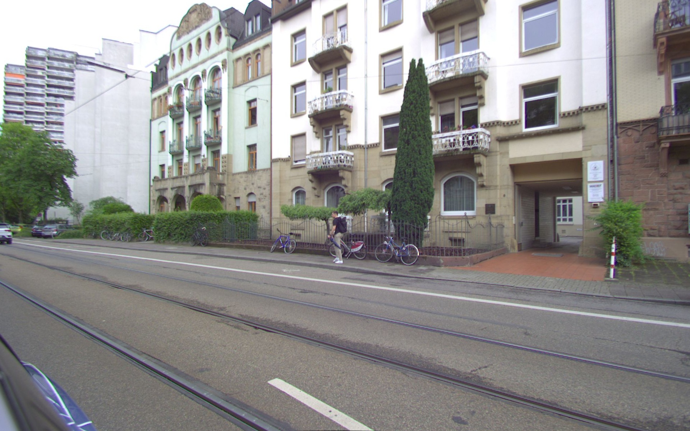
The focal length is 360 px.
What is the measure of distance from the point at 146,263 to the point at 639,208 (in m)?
17.3

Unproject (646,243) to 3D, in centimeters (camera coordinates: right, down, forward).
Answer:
(1082, 101, 1265)

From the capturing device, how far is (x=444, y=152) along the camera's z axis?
1681cm

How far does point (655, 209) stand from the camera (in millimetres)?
12995

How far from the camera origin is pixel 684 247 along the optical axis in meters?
12.4

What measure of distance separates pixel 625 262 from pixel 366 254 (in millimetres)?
8083

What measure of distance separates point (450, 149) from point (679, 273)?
901 cm

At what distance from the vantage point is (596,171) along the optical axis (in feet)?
45.7

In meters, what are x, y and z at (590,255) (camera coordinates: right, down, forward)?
(9.74, 1.55, 13.93)

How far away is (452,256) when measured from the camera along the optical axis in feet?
39.4

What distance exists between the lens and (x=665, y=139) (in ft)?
40.0

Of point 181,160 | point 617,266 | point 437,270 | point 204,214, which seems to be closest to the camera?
point 617,266

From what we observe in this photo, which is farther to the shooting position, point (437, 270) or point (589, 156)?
point (589, 156)

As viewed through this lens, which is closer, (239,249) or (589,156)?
(589,156)

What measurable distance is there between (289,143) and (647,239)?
2000 centimetres

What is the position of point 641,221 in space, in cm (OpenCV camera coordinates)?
(1052, 23, 1248)

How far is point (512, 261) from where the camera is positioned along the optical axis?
1273cm

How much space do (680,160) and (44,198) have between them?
194ft

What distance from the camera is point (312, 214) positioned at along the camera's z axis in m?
17.6

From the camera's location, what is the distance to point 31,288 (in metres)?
8.08

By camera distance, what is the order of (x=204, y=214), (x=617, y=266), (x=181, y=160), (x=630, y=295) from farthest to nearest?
(x=181, y=160), (x=204, y=214), (x=617, y=266), (x=630, y=295)

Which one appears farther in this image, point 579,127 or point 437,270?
point 579,127

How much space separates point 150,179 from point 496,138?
35.5 metres
